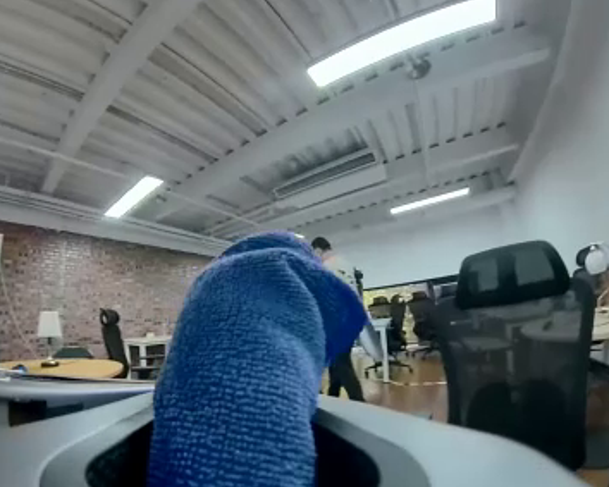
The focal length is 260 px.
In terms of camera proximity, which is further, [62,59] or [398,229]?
[398,229]

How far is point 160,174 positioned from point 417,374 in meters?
4.37

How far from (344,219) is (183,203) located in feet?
10.97

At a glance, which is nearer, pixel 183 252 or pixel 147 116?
pixel 147 116

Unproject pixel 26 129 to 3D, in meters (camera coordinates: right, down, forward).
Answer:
(-2.620, -1.241, 1.535)

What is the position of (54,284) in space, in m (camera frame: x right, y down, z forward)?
(-3.217, 0.503, 2.352)

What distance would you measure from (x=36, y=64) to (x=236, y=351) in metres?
2.66

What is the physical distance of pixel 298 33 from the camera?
1818 millimetres

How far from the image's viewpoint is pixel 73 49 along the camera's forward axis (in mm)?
1190

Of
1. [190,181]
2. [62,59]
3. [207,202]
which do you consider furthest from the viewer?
[207,202]

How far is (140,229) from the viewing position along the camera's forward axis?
3.61 meters

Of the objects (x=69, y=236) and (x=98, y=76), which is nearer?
(x=98, y=76)

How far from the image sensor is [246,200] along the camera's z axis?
4.34 m

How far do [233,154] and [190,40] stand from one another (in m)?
1.45

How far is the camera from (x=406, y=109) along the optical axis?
293.7cm

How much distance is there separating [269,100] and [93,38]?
1.64 metres

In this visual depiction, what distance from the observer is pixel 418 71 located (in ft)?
5.38

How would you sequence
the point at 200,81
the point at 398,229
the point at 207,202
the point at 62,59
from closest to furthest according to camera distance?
the point at 62,59 < the point at 200,81 < the point at 207,202 < the point at 398,229

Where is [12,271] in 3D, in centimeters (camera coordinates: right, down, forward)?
(-349.4, 27.4, 189.4)

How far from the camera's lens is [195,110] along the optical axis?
7.449 feet

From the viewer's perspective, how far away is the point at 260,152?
2.80m

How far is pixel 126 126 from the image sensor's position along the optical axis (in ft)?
6.95

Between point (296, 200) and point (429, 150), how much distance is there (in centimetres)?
205.9
